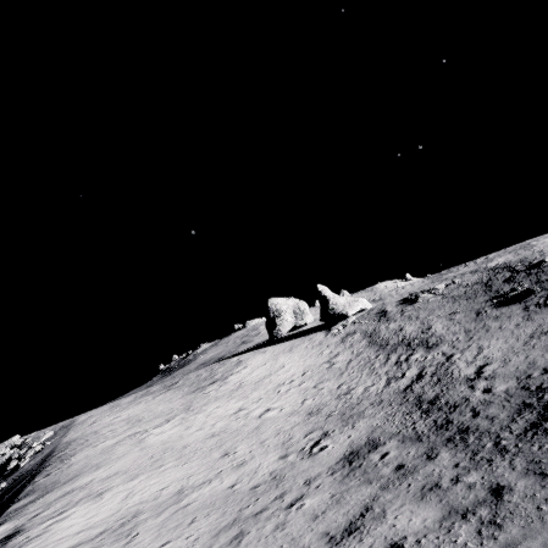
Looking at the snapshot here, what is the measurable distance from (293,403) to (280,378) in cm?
821

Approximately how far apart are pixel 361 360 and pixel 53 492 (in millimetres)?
23507

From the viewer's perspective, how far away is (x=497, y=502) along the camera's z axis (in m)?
7.78

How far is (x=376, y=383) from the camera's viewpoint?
26846mm

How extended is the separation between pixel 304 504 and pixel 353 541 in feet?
11.8

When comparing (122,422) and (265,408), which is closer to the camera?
(265,408)

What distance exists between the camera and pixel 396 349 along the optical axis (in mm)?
33097

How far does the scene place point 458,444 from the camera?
476 inches

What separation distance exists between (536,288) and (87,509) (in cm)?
3313

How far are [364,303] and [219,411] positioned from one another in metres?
27.1

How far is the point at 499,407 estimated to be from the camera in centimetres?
1431

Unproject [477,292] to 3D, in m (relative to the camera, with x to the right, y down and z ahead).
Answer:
(20.87, 2.00, 38.22)

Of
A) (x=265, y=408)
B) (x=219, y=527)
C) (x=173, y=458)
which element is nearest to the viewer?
(x=219, y=527)

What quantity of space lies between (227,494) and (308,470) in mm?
3241

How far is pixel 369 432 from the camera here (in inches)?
695

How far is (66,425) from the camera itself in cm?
4600

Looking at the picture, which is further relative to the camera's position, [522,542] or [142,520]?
[142,520]

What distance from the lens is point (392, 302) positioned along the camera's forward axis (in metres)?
50.5

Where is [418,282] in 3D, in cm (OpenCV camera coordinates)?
(2363, 162, 6180)

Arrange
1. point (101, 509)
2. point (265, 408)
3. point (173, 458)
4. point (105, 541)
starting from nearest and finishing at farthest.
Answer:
point (105, 541)
point (101, 509)
point (173, 458)
point (265, 408)

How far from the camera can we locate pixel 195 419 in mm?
31417

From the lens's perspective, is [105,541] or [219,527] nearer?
[219,527]

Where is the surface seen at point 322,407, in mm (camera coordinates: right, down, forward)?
(3365, 8974, 25777)
